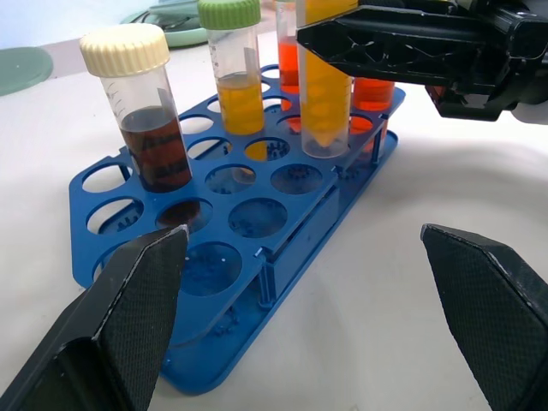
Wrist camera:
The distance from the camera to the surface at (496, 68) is 13 centimetres.
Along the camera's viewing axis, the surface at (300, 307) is 17 centimetres out.
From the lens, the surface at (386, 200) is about 23 centimetres away.
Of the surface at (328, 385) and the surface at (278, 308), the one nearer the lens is the surface at (328, 385).
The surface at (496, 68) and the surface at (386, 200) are 11 centimetres apart.
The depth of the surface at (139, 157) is 17 centimetres.
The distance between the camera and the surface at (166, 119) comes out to 16 centimetres.
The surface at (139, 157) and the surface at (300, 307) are 11 centimetres apart.
